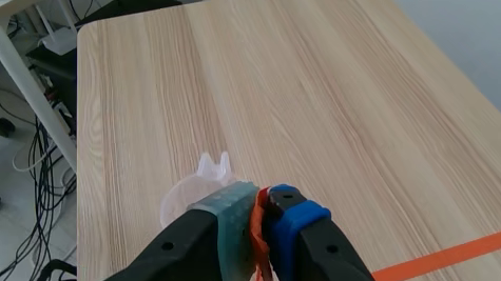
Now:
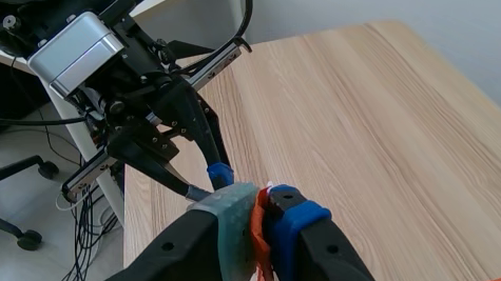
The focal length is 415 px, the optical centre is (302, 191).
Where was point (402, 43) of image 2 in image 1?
[369, 2]
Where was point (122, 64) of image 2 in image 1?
moved
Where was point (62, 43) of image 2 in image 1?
moved
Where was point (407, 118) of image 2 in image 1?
[370, 83]
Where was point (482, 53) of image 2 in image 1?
[452, 13]
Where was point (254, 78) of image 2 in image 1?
[214, 37]
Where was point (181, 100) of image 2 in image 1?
moved
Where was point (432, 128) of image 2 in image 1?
[395, 95]
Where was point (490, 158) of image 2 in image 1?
[450, 126]
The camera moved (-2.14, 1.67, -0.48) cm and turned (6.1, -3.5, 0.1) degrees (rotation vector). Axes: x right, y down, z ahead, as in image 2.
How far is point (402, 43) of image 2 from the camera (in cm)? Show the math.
Same point in image 1: (369, 2)
Lens distortion: small
Without the rotation = (369, 2) rotated by (-6.1, 3.5, -0.1) degrees = (392, 51)
Shift in x = 392 - 402 = -10 px
Pixels from centre = 392 - 302 = 90 px
Depth = (focal length * move right - pixels from centre * move ahead) / shift = (415 * (-2.14) - 90 * (-0.48)) / (-10) = (-888.1 - (-43.2)) / (-10) = -844.9 / (-10) = 84.5 cm
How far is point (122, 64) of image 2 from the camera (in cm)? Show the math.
Same point in image 1: it moved, so can't triangulate
Estimated depth ≈ 28.5 cm
